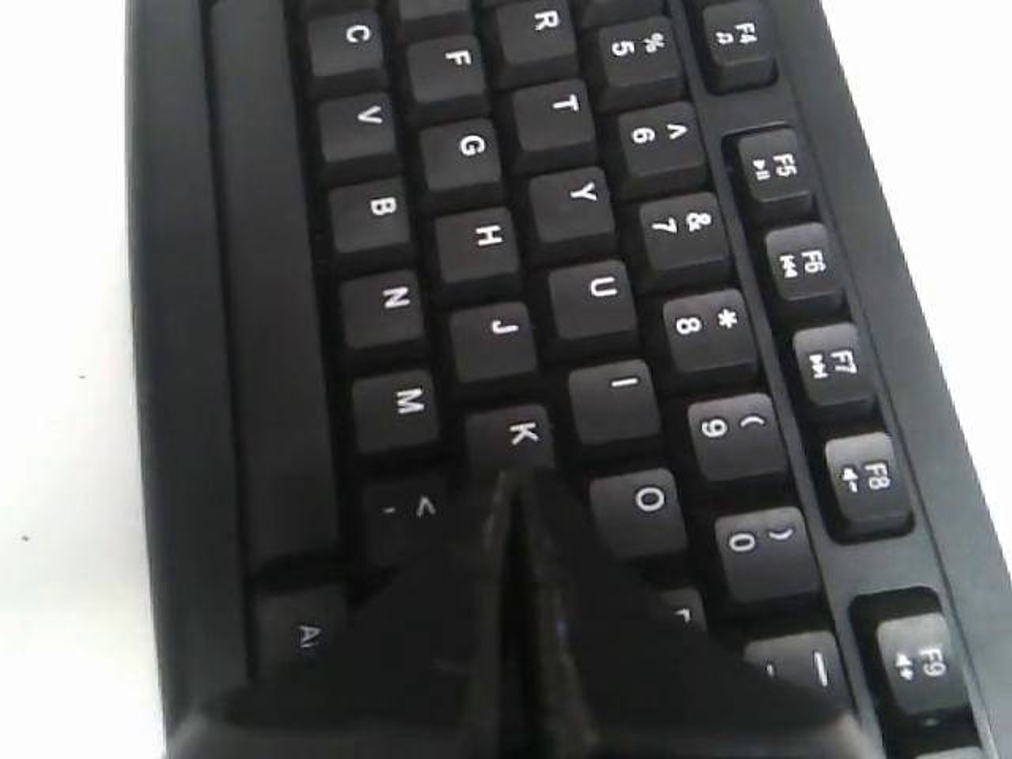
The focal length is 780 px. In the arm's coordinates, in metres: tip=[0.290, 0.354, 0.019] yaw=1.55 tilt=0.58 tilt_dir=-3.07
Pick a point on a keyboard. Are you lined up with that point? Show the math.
Keyboard: at (451, 237)
Where the gripper would land: (516, 563)
Offset right in the picture: about -0.013 m
Offset up in the picture: about 0.058 m
Picture right, in the arm's axes = (cos(yaw), sin(yaw)) = (cos(1.55), sin(1.55)) = (0.021, 1.000)
Picture up, in the arm's axes = (-sin(yaw), cos(yaw)) = (-1.000, 0.021)
Move = offset right * picture right + offset up * picture up = -0.013 * (0.021, 1.000) + 0.058 * (-1.000, 0.021) = (-0.058, -0.012) m
New position = tip + move = (0.290, 0.354) + (-0.058, -0.012) = (0.232, 0.342) m
Distance to move = sqrt((-0.058)^2 + (-0.012)^2) = 0.059 m
Lined up (within 0.02 m)? 0.059 >= 0.02, so no
